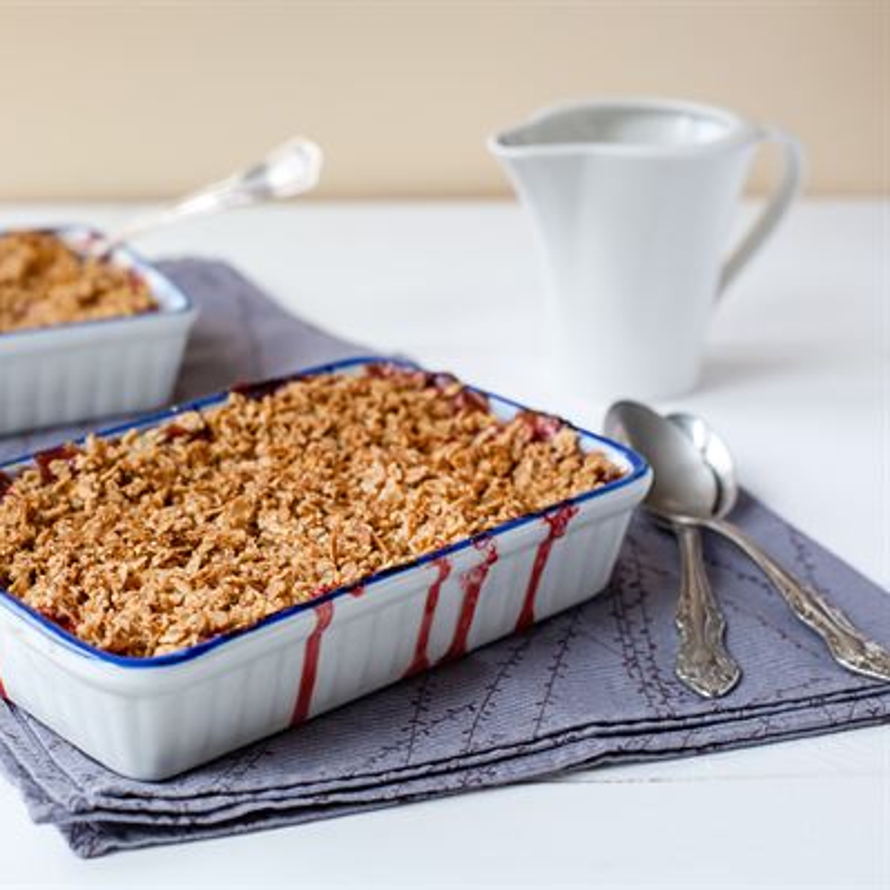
Q1. Estimate the camera's range to the apple crumble dessert seen at (x=250, y=505). Report lengths in cm. Digits only.
A1. 86.2

Q2. Determine whether the white ceramic pitcher seen at (x=639, y=230) is wider than 27 centimeters. (Y/N)
A2. N

Q3. How far is the white ceramic pitcher seen at (x=639, y=230) located from the metal spoon seen at (x=676, y=516) (cm)? Digits only.
A3. 13.7

